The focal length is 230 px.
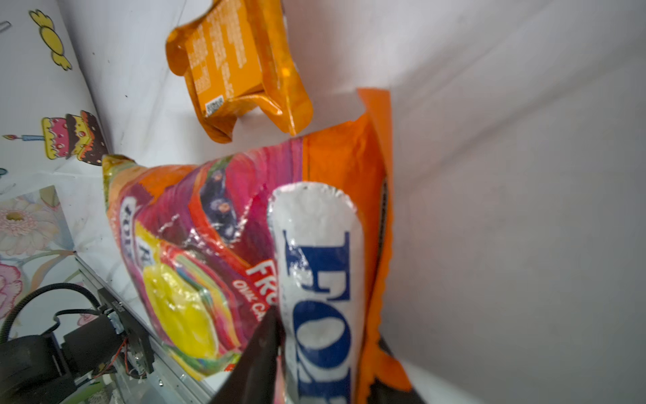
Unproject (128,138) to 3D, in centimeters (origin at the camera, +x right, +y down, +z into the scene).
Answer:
(-16.2, -4.3, 19.7)

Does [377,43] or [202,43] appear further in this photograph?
[202,43]

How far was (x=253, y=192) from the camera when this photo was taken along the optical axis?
65 mm

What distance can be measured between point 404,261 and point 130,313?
0.447m

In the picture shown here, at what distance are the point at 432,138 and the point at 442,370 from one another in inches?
3.14

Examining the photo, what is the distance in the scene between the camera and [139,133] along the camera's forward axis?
0.180 m

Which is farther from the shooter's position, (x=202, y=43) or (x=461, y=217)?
(x=202, y=43)

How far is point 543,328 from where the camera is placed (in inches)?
2.51

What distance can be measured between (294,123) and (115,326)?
0.471 m

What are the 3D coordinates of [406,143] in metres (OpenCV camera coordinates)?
(0.029, -0.014, 0.071)

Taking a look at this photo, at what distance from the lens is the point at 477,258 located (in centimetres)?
6.9

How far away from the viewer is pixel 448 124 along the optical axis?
0.208 ft

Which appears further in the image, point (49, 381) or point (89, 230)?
point (89, 230)

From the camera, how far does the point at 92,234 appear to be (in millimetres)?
376

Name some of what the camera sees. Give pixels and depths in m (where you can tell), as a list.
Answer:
- small orange packet [237, 70]: 0.081 m
- orange candy bag [325, 216]

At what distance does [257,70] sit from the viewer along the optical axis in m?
0.076

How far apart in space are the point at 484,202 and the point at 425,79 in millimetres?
37

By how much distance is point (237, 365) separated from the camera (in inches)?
2.39
